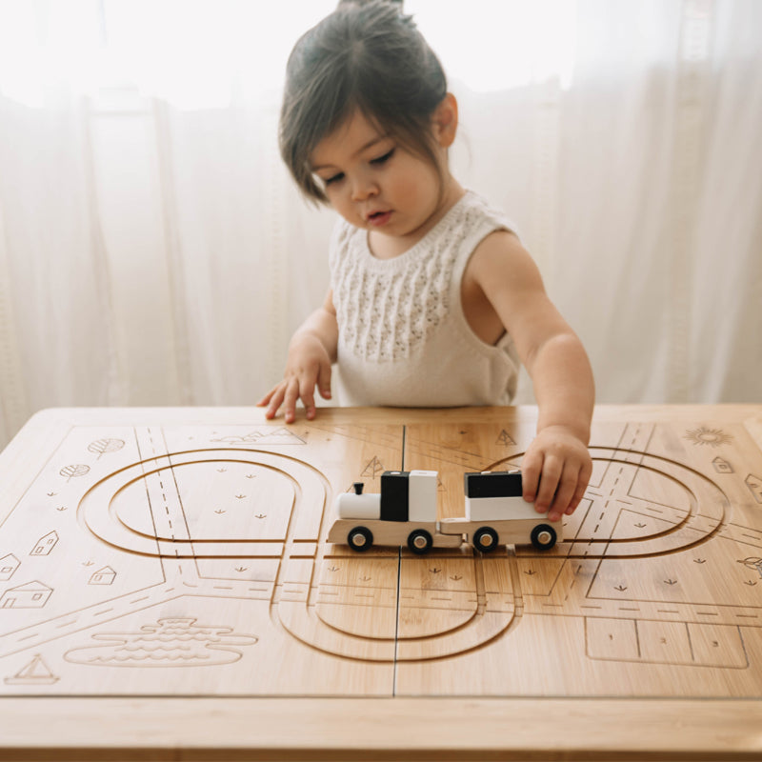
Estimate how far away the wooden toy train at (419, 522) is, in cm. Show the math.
Edges: (331, 525), (562, 525)
Real size ~ 19.0 cm
Size in pixels = 562 - 331 = 231 px
Focal length ~ 810 px
Distance from the camera = focal length * real size / size in pixels = 810 * 19.0 / 231 = 66.6 cm
